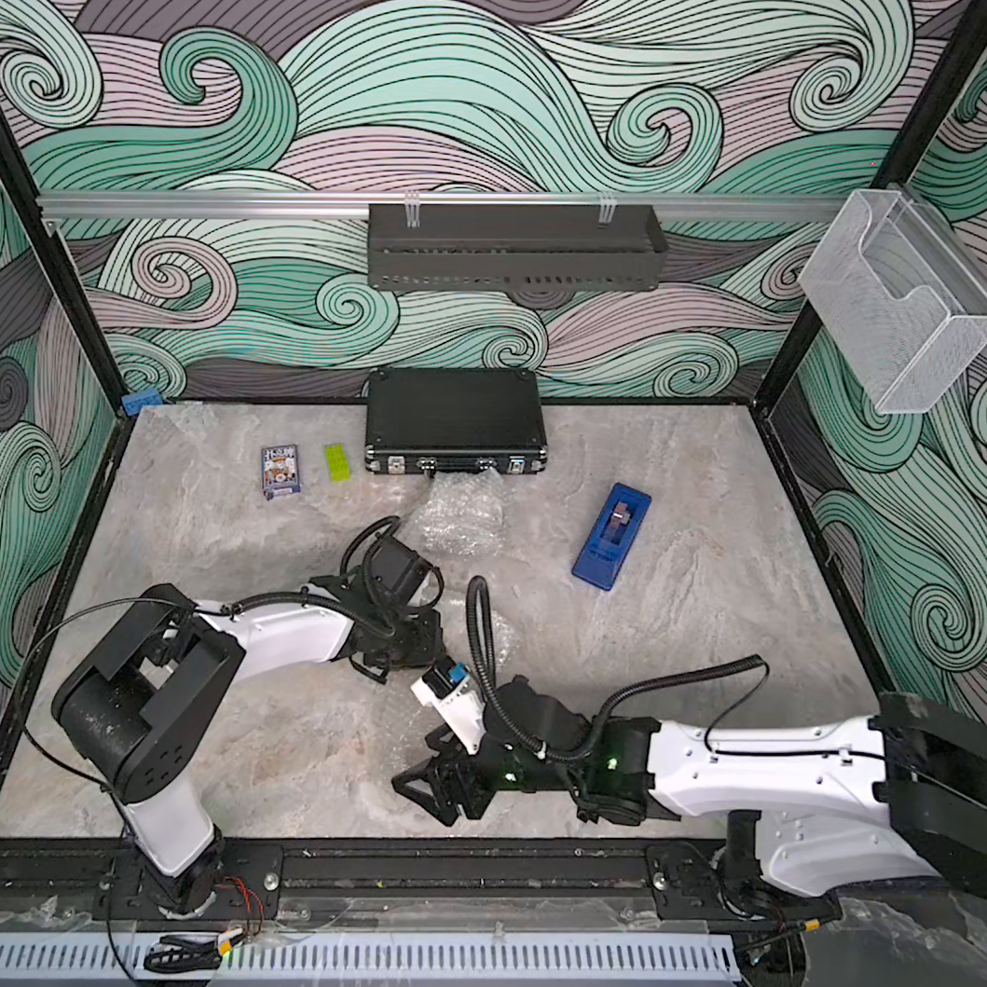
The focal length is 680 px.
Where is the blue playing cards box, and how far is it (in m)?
(280, 465), 1.120 m
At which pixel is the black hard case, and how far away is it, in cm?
(432, 420), 114.6 cm
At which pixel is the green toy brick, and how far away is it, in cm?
(338, 460), 113.9 cm
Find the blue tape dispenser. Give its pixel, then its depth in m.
(619, 523), 0.998 m
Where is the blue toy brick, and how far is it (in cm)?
(133, 403), 124.6 cm
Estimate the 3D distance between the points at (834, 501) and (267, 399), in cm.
98.1
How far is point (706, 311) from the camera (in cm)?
114.0
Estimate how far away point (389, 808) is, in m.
0.803
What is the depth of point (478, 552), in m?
0.969
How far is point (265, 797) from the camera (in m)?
0.813
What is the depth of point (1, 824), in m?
0.793
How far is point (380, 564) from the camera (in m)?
0.750
